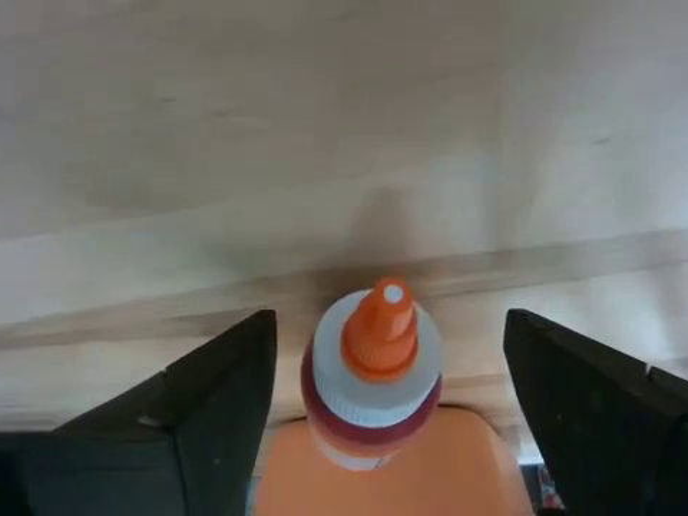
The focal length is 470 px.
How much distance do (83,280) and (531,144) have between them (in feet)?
0.328

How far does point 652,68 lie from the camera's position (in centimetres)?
5.7

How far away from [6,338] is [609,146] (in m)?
0.168

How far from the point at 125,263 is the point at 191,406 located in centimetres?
5.0

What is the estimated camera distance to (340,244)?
0.313 feet

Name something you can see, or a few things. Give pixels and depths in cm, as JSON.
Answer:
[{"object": "bottle", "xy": [374, 374], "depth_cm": 9.2}]

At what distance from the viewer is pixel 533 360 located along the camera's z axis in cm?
9.6

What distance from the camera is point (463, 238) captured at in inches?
3.69

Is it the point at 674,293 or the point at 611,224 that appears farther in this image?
the point at 674,293

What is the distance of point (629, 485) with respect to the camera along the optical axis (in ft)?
0.225

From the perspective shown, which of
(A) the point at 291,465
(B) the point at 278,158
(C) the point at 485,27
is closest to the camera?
(C) the point at 485,27

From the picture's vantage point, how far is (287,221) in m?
0.088

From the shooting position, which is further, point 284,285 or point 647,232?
point 284,285

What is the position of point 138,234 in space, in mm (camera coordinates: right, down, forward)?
(-40, -5, 92)

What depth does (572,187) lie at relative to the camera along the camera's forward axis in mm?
79

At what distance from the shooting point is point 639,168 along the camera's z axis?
74 mm

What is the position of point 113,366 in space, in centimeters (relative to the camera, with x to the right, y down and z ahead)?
(-8.2, 3.9, 16.9)

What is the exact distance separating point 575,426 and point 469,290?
0.041m
